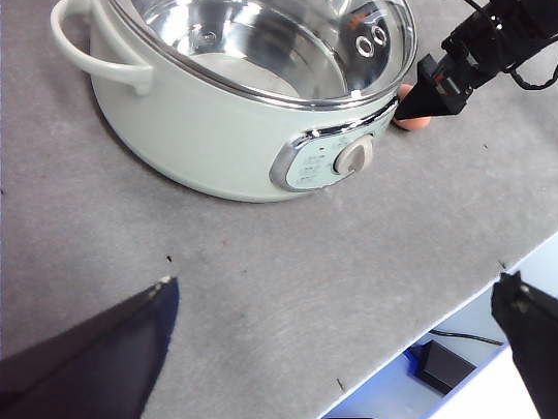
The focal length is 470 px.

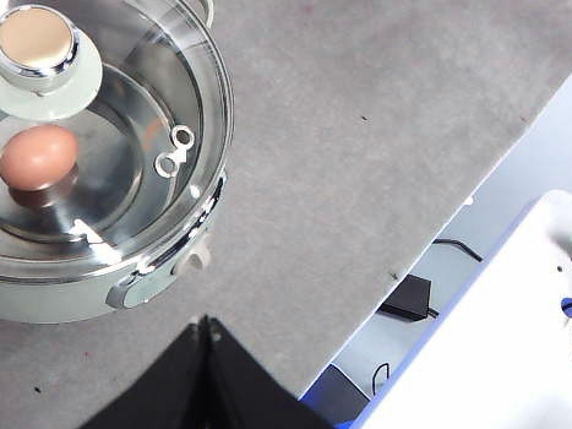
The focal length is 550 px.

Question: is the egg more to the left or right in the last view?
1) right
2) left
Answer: 2) left

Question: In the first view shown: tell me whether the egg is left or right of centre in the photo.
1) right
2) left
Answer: 1) right

